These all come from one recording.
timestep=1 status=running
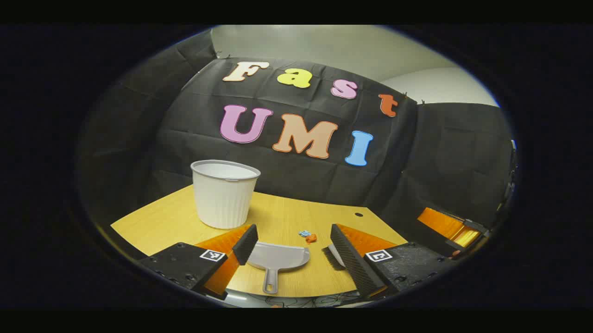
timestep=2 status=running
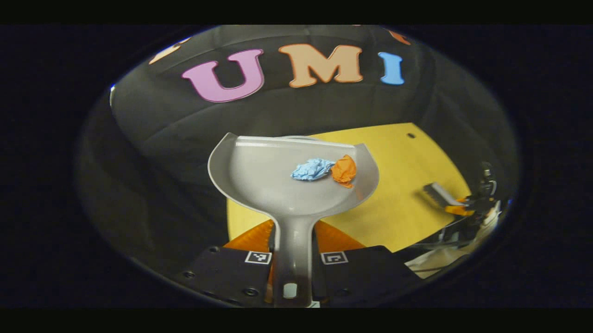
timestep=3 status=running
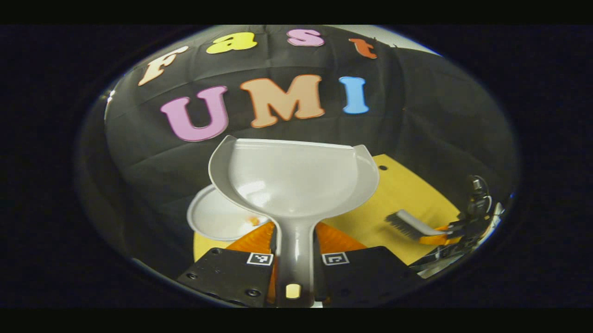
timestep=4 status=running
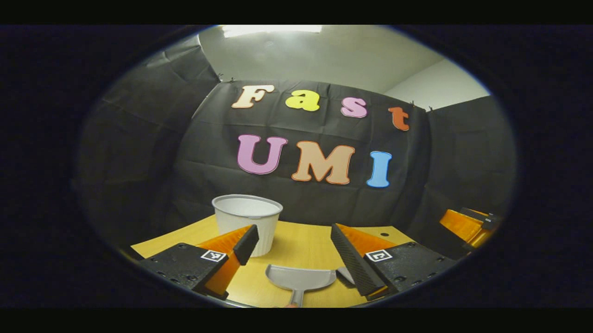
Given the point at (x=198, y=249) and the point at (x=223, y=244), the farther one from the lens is the point at (x=223, y=244).
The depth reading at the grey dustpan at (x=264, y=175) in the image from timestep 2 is 17.8 cm.
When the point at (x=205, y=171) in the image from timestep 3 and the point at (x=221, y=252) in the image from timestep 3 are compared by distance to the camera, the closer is the point at (x=221, y=252) in the image from timestep 3.
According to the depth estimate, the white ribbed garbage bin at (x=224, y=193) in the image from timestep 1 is 34.1 cm from the camera.
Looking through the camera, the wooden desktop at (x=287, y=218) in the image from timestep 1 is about 54.8 cm away.
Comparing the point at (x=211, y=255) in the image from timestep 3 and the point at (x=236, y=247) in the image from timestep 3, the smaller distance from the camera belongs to the point at (x=211, y=255) in the image from timestep 3.
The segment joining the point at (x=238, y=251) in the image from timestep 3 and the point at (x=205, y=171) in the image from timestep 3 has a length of 68.6 cm.
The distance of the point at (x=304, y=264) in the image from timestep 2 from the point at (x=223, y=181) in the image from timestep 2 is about 12.4 cm.
